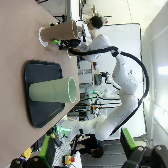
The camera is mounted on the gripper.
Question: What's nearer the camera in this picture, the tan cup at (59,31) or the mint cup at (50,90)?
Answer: The mint cup

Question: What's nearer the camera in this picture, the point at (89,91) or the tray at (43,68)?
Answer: The tray at (43,68)

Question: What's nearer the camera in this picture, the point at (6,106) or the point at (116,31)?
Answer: The point at (6,106)

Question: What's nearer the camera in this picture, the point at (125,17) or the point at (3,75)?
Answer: The point at (3,75)

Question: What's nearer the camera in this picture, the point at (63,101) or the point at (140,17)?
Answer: The point at (63,101)

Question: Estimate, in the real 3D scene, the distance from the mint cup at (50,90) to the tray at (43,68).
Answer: ~193 millimeters

